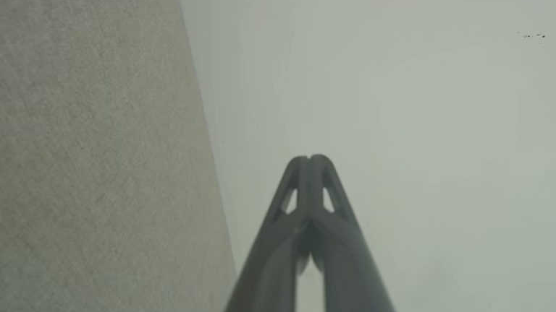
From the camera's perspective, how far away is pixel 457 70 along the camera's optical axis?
1.832 ft

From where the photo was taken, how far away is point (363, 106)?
2.045 ft

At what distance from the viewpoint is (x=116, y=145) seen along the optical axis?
24.6 centimetres

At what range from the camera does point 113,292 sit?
248 millimetres

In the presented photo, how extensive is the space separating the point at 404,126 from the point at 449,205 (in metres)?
0.20

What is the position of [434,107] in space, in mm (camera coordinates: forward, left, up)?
(604, -280, 87)

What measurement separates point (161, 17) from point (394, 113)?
0.45 m

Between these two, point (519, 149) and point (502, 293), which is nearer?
point (519, 149)

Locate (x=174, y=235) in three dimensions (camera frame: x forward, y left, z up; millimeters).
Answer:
(333, 91, -71)

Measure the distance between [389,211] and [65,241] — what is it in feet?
2.16

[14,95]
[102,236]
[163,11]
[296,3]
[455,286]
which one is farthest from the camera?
[455,286]

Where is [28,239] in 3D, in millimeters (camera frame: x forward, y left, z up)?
(185, 119, -40)

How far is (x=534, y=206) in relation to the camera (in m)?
0.65

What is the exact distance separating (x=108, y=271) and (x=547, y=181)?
0.74m

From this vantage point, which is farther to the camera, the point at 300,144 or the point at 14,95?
the point at 300,144

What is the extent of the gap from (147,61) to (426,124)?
0.51 m

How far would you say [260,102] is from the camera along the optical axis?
25.36 inches

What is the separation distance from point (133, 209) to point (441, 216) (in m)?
0.62

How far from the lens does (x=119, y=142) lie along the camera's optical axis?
9.80 inches

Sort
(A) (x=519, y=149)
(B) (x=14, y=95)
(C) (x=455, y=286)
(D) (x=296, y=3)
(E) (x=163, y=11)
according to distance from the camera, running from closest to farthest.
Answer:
(B) (x=14, y=95) < (E) (x=163, y=11) < (D) (x=296, y=3) < (A) (x=519, y=149) < (C) (x=455, y=286)

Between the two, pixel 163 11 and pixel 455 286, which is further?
pixel 455 286

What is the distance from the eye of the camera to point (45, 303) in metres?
0.20

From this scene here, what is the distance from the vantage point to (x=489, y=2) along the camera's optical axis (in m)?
0.49
